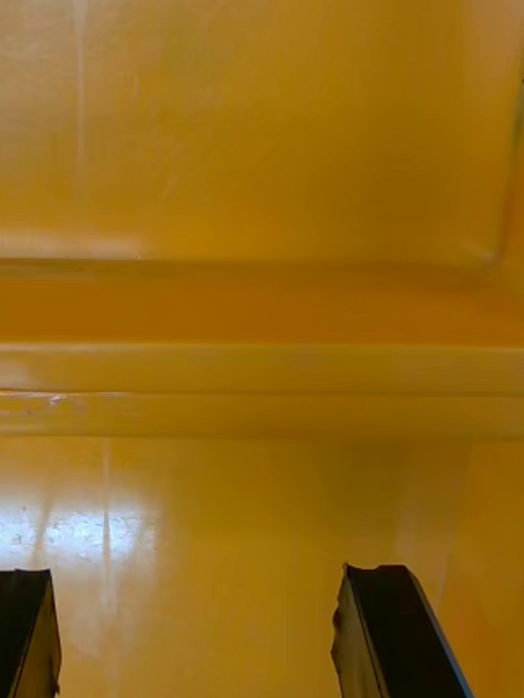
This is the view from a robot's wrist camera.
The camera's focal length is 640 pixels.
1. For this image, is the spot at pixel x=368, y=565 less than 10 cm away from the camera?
no
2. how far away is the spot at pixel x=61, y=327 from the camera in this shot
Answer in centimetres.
The depth is 18.0 cm.
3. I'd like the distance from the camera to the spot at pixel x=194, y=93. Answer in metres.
Roughly 0.208 m from the viewpoint.
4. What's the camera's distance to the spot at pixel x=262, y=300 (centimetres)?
It's about 20.8 cm away.
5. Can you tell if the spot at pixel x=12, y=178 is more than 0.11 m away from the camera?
yes
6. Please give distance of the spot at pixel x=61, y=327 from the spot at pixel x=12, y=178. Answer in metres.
Roughly 0.069 m in a straight line.
